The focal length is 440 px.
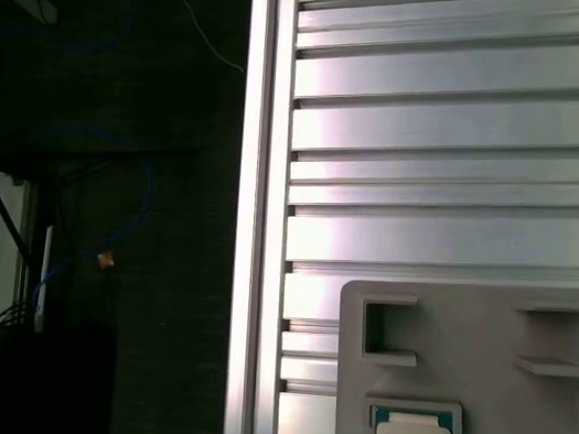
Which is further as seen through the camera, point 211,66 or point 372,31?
point 211,66

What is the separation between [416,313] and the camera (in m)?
0.275

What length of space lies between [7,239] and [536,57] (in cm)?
130.1

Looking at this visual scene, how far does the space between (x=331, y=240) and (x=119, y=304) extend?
1098 millimetres

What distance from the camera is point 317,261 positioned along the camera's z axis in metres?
0.290

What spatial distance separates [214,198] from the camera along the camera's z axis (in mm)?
1243

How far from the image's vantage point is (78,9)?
1357mm

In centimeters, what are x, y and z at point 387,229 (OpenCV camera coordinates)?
(6.5, 0.8, 28.5)

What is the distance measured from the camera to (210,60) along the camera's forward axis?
1302mm

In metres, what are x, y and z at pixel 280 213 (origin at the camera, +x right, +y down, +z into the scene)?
(-0.006, -0.002, 0.295)

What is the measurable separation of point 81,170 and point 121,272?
0.326 metres

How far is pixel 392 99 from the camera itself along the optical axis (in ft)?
0.964

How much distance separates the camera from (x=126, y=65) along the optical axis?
1325 millimetres

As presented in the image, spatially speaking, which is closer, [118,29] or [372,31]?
[372,31]

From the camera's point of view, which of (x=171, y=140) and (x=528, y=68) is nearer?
(x=528, y=68)

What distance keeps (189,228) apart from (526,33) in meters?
1.061

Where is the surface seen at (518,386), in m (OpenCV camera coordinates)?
(0.148, 0.109, 0.267)

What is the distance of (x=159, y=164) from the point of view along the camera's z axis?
4.163 feet

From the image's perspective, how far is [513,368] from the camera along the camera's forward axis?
26.8 cm

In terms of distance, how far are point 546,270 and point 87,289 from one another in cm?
123.8

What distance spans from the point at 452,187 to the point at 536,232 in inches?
2.45
